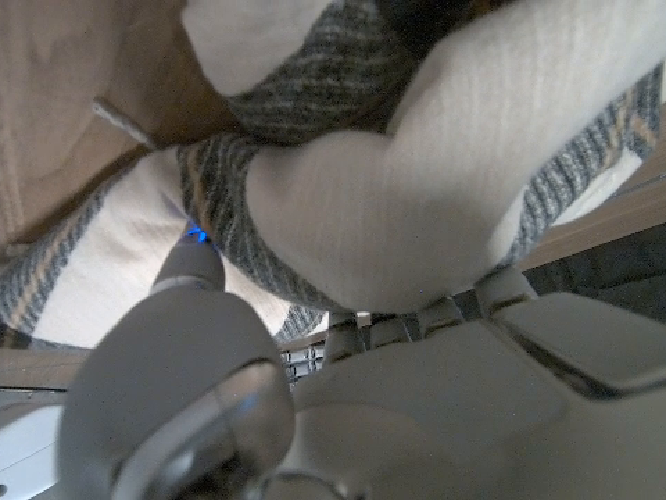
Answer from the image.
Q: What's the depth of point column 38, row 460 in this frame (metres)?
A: 0.234m.
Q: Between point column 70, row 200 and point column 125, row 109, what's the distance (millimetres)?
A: 68mm.
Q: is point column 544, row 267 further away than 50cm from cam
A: Yes.
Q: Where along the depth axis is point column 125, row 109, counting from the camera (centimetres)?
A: 11.1cm.
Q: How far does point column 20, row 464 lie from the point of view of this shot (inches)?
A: 8.9in.
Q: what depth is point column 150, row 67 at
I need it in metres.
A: 0.101m.
